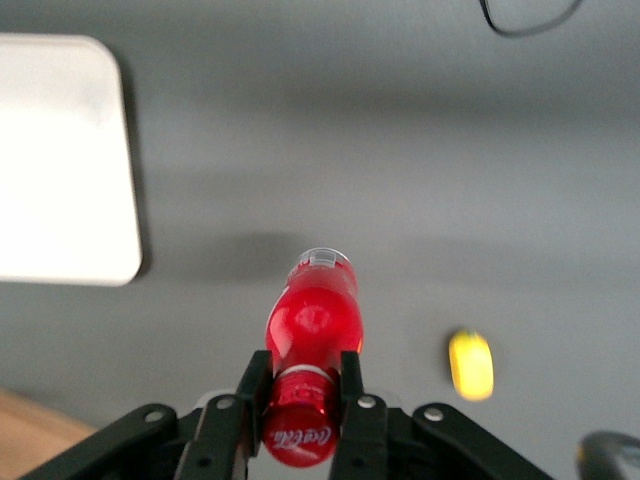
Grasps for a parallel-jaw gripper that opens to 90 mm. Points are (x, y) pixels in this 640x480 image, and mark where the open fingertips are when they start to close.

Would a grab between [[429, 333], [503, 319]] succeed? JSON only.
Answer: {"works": false, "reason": "slips"}

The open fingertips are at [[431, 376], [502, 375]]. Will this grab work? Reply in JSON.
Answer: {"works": true}

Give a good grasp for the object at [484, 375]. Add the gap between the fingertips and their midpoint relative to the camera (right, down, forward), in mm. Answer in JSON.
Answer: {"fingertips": [[433, 365], [500, 358]], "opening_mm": 82, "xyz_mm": [174, 149, 470]}

